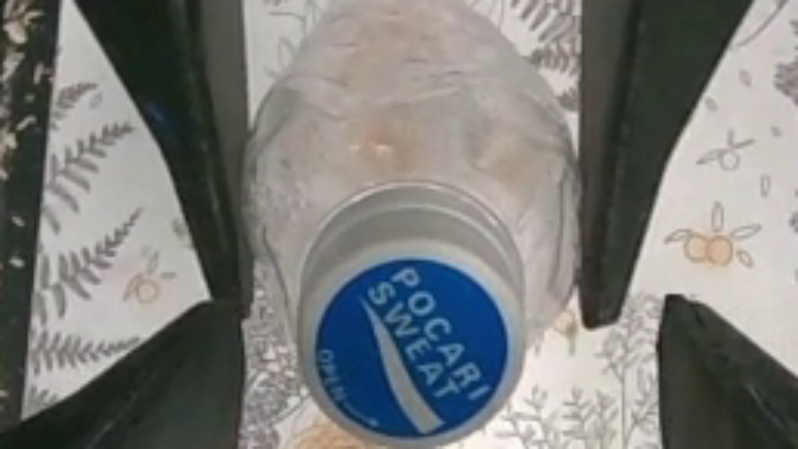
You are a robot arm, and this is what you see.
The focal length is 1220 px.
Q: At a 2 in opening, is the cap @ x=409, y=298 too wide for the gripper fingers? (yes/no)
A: No
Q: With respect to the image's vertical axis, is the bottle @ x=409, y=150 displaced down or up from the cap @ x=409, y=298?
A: Up
